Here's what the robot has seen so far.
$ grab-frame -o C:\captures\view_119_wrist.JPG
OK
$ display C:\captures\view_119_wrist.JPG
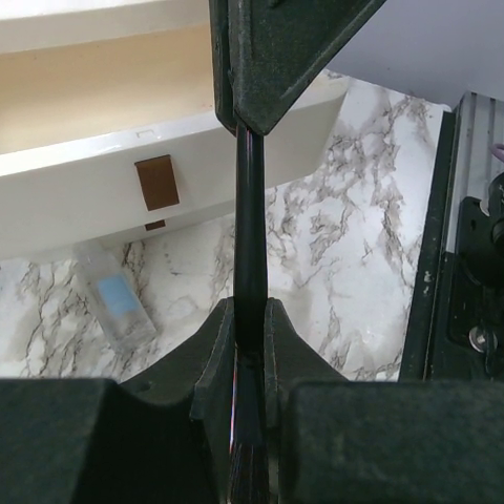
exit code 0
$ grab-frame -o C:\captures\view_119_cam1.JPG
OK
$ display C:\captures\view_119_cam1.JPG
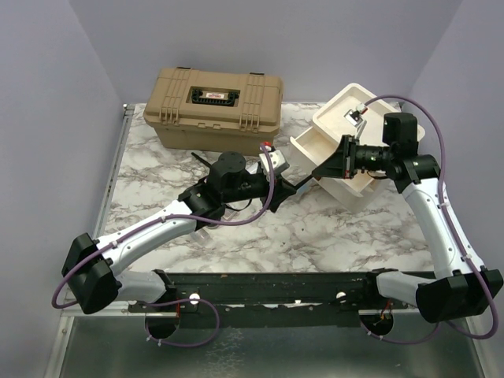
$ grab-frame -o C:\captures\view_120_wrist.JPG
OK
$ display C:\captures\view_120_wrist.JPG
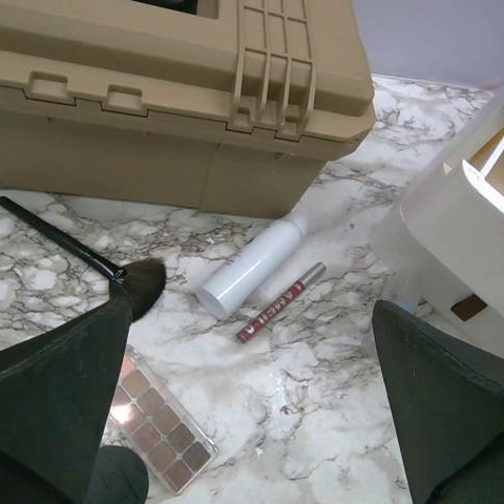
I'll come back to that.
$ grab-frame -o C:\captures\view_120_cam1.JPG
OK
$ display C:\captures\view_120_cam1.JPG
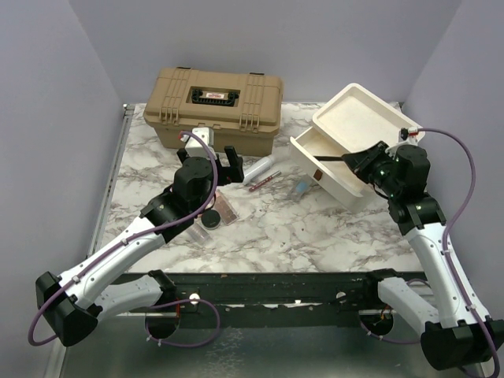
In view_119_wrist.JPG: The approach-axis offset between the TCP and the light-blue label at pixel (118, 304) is 0.12 meters.
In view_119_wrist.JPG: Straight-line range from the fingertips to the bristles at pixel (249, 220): 0.03 meters.
